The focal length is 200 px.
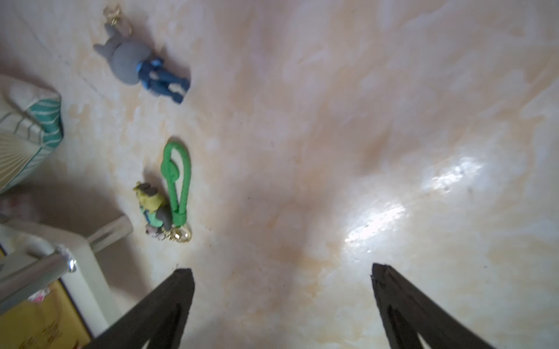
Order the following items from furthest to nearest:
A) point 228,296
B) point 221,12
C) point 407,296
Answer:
point 228,296 > point 221,12 > point 407,296

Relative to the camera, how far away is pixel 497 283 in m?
0.13

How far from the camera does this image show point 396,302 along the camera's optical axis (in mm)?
79

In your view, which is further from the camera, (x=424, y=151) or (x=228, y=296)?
(x=228, y=296)

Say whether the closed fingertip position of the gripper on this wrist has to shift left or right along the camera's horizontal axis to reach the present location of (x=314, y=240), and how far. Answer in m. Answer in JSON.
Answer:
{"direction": "right", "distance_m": 0.028}

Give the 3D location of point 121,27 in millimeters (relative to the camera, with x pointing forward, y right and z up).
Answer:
(168, -137, 115)

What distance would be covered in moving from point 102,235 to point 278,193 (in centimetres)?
23.7

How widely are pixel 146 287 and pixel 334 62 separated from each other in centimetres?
39.5

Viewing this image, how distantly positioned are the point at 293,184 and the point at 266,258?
0.281ft

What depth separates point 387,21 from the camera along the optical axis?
0.11 meters

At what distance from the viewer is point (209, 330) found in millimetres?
286

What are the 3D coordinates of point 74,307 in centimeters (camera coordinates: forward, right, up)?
(25.8, -27.3, -16.8)

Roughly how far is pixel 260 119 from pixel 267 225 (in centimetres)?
9.0

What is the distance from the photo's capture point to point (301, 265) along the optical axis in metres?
0.18

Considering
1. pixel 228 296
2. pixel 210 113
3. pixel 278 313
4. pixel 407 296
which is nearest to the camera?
pixel 407 296

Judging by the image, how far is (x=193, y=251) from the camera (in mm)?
239

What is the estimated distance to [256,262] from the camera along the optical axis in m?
0.20

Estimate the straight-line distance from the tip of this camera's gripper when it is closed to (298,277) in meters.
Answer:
0.11

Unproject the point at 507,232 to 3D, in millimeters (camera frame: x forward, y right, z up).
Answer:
(117, 136, -35)

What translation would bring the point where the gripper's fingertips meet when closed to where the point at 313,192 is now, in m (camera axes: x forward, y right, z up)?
(0.060, 0.025, 0.035)

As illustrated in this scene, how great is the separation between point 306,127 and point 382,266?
3.59 inches

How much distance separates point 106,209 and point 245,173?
0.25m

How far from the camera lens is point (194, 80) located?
0.16 meters

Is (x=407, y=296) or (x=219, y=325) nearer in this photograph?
(x=407, y=296)

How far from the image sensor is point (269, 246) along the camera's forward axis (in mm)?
191

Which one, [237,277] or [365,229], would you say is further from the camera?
[237,277]

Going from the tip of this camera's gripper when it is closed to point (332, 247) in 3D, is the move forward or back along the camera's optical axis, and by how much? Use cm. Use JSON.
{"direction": "forward", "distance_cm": 7.0}
